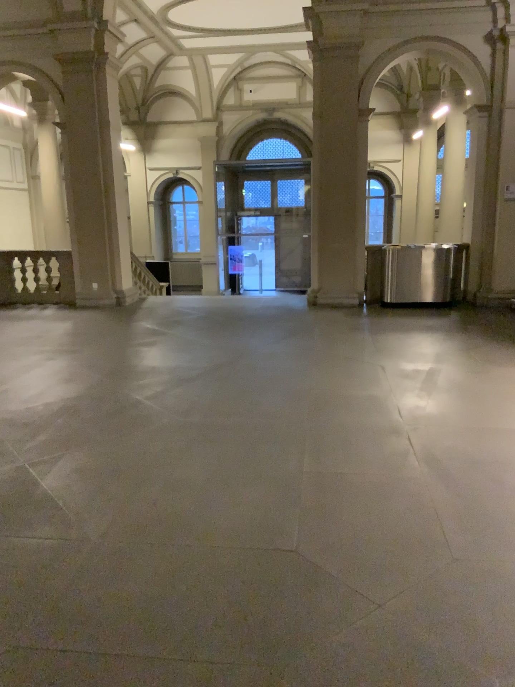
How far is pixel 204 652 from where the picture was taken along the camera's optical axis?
211 cm

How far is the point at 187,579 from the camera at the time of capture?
2514mm

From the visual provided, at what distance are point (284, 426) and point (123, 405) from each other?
1.43 metres

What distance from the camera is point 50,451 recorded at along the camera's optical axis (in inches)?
154

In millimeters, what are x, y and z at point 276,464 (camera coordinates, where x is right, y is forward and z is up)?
(127, 3668, -821)

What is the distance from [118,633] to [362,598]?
98cm

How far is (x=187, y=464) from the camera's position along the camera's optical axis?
3.69 m

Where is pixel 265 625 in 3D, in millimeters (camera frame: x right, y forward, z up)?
(36, 2227, -1124)

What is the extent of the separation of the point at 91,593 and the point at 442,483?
2023mm

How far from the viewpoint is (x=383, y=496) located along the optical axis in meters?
3.21

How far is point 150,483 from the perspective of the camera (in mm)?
3426

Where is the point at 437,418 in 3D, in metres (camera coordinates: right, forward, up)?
(1.39, 4.40, -0.63)

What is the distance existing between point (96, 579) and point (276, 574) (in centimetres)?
79

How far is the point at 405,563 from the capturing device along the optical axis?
8.50ft

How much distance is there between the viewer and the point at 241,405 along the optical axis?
4.80m

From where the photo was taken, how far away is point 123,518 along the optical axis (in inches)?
119

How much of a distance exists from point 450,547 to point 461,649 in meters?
0.66
